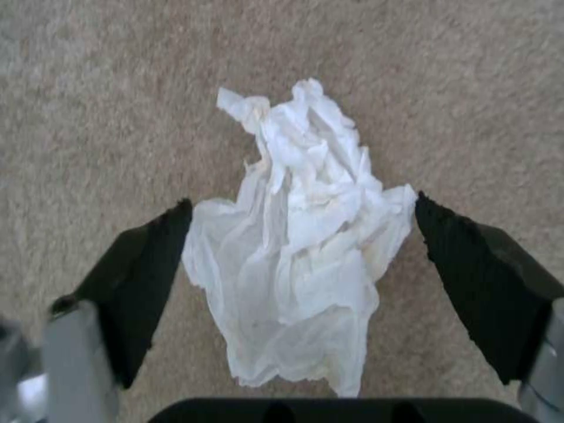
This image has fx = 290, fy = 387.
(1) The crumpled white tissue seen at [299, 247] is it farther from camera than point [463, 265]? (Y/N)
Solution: Y
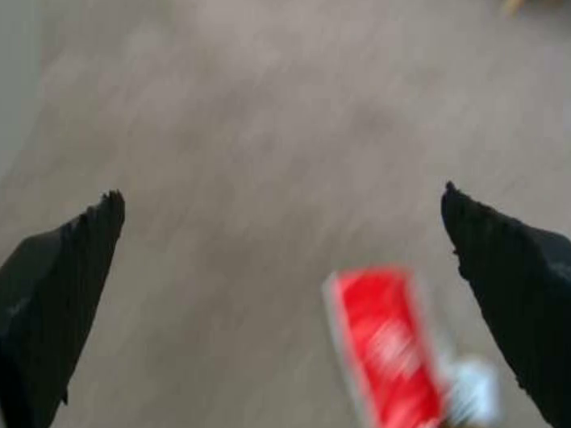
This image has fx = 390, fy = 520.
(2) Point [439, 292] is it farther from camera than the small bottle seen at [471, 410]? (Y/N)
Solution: Y
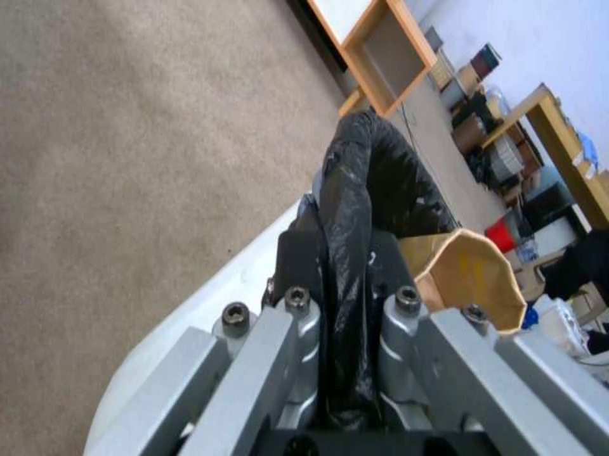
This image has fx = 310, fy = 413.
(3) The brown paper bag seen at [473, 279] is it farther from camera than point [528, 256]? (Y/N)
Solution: N
